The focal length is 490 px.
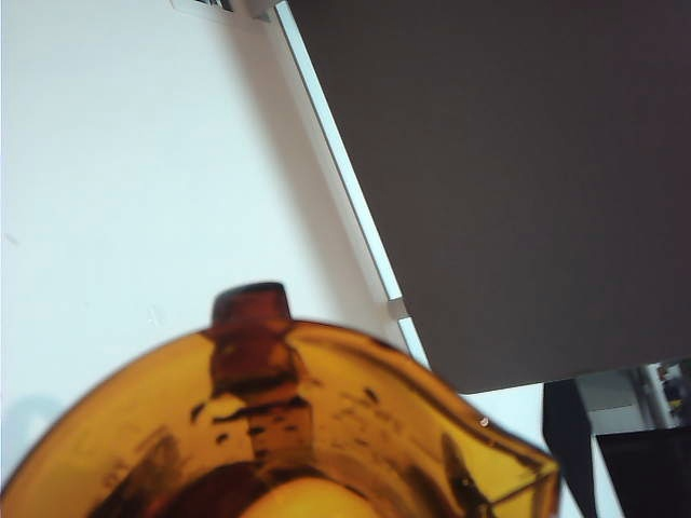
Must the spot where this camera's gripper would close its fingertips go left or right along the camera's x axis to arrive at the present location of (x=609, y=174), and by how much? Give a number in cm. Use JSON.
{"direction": "right", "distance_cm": 21.0}

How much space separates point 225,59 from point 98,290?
0.799 ft

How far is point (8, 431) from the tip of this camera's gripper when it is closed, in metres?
0.178

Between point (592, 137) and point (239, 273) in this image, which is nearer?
point (239, 273)

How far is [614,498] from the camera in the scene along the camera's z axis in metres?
1.167

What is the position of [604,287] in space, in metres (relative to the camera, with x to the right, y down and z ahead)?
(0.208, 0.025, 0.407)

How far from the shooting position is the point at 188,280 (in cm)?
31.1

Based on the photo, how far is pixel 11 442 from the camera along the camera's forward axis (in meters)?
0.206

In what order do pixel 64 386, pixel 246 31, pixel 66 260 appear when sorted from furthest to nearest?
1. pixel 246 31
2. pixel 66 260
3. pixel 64 386

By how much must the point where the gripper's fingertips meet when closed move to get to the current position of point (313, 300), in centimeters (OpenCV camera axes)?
(-2.3, -0.1, 31.9)

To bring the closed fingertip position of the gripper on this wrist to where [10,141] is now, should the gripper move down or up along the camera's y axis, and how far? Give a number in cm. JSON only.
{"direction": "up", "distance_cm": 9.5}

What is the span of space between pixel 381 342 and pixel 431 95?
0.238 metres

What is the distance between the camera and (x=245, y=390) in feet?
0.235

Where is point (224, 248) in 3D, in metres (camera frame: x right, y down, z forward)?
(-0.090, -0.006, 0.345)

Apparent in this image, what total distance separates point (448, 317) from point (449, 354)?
0.039m

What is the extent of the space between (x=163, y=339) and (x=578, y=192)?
32.9cm

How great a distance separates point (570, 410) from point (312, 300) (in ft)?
2.881

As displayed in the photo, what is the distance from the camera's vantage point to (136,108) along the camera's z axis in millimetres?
319

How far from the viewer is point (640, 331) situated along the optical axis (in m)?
0.402

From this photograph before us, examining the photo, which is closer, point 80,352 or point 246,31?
point 80,352

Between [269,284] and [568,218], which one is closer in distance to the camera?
[269,284]

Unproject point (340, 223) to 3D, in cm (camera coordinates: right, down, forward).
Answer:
(-1.1, -3.4, 49.3)

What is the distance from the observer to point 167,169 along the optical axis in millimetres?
325

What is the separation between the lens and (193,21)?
39.8 centimetres

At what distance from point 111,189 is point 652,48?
0.378 m

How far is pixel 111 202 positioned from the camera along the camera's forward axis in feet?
0.928

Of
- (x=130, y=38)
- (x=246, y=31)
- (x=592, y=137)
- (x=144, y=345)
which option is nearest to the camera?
(x=144, y=345)
